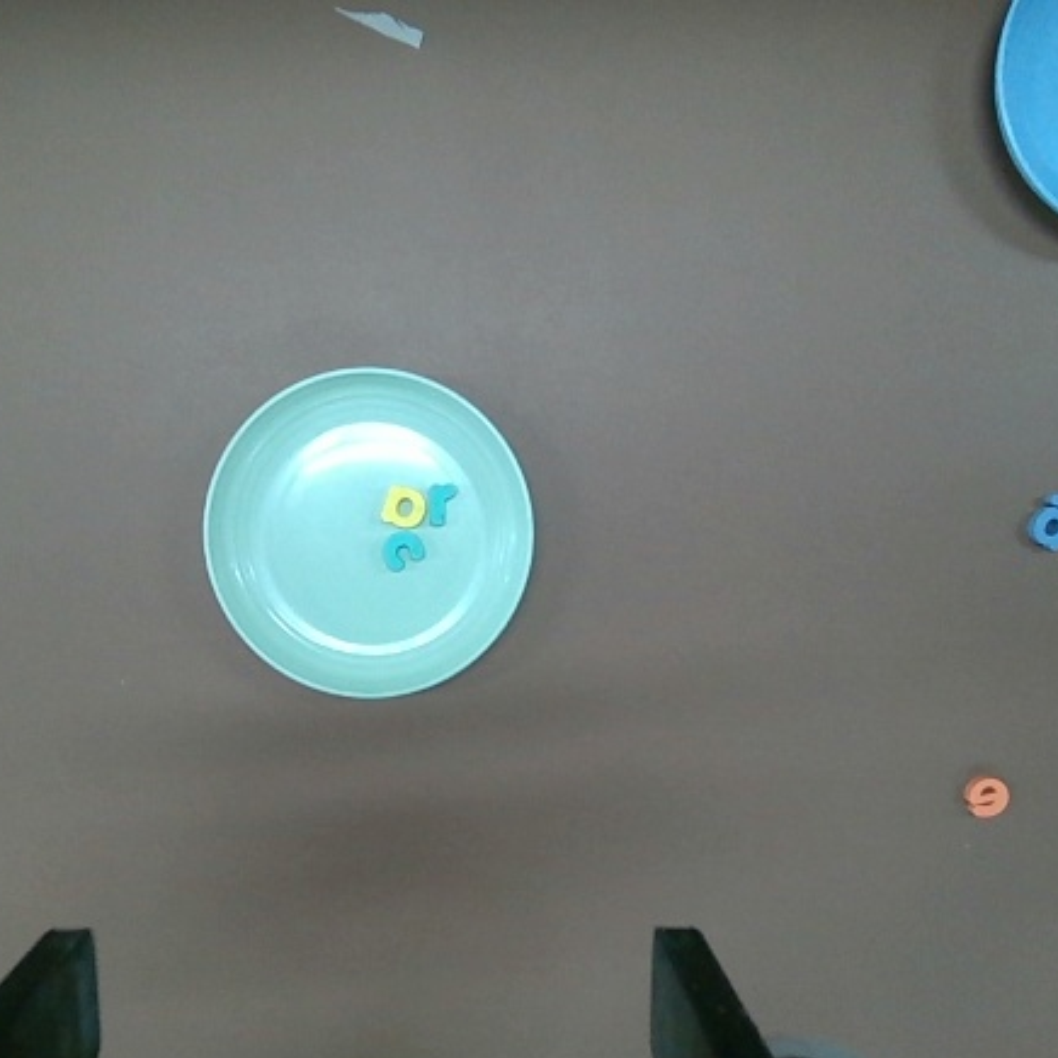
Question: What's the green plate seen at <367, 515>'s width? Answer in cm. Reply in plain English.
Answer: Probably around 19.7 centimetres.

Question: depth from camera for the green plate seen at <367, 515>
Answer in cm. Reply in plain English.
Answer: 58.4 centimetres or so.

